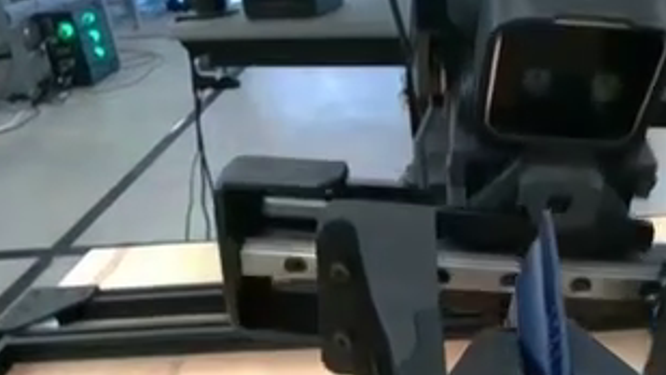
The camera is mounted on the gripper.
Question: How much distance separates the camera from the point at (639, 61)?
Answer: In camera coordinates, the point at (639, 61) has a depth of 168 mm.

Question: which of the point at (147, 315) and the point at (570, 102) does the camera see from farther away
Answer: Between the point at (147, 315) and the point at (570, 102), the one lying at greater depth is the point at (147, 315).

Question: Would the point at (352, 220) be more than 100 mm from the camera in this shot?
Answer: yep

Question: Please report the distance between the lens and the point at (3, 248).
Answer: Looking through the camera, the point at (3, 248) is about 2891 mm away.

Question: The point at (5, 279) and the point at (91, 317): which one is nearer to the camera?
Answer: In the depth comparison of the point at (5, 279) and the point at (91, 317), the closer one is the point at (91, 317).

Question: In three-dimensional space, how far apart are the point at (3, 248) and the point at (352, 220)?
Answer: The actual distance between the point at (3, 248) and the point at (352, 220) is close to 2989 mm.

